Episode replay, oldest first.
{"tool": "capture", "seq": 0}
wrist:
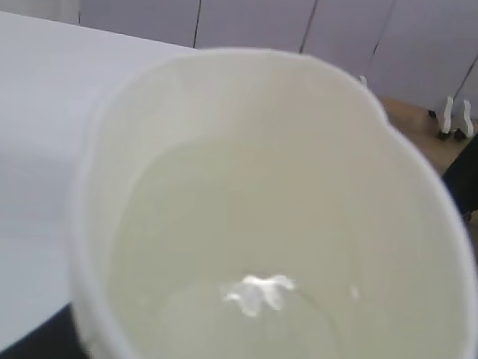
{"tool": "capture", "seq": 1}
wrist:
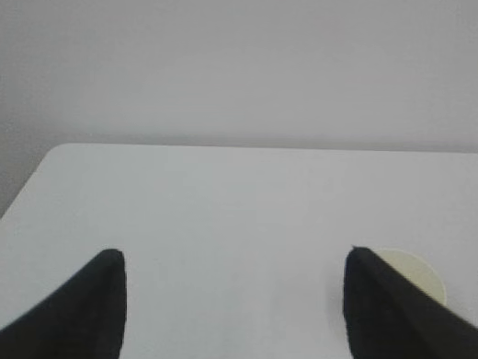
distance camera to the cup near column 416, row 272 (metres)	0.39
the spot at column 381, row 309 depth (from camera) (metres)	0.10
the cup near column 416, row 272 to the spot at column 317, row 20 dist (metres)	0.32
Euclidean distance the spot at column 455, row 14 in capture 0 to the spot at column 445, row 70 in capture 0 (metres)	0.26
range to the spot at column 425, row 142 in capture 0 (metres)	1.98
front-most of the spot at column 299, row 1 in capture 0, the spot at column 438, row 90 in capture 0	spot at column 299, row 1 in capture 0
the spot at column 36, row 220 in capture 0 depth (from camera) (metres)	0.23
